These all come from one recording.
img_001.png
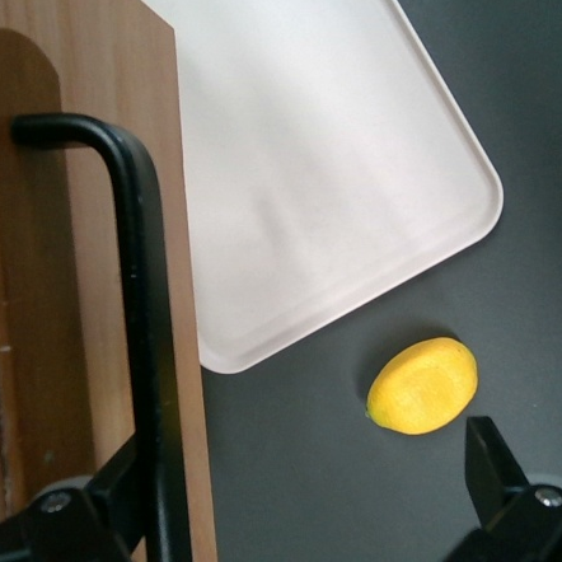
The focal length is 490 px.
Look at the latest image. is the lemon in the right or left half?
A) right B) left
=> A) right
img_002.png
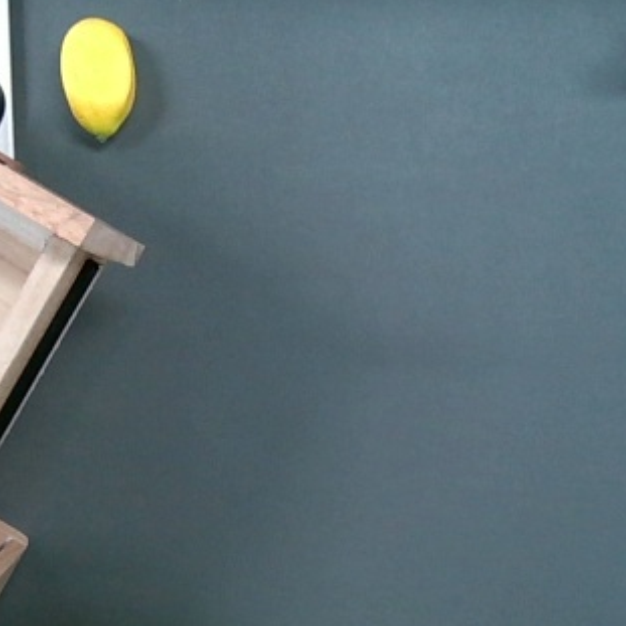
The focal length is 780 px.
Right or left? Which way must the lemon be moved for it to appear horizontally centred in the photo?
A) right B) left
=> A) right
